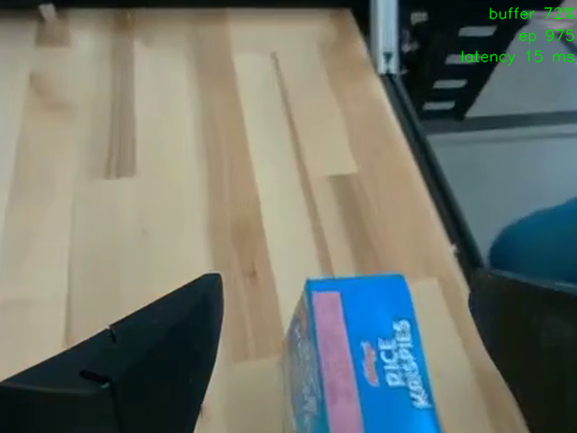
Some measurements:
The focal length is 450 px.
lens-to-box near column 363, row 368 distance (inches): 6.7
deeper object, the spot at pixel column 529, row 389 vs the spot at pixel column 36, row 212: spot at pixel column 36, row 212
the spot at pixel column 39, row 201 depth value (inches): 13.1
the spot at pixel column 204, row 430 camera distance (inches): 10.4
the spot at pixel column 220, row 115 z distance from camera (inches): 15.9
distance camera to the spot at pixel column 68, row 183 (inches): 13.5
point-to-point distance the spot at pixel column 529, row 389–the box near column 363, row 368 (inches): 3.7
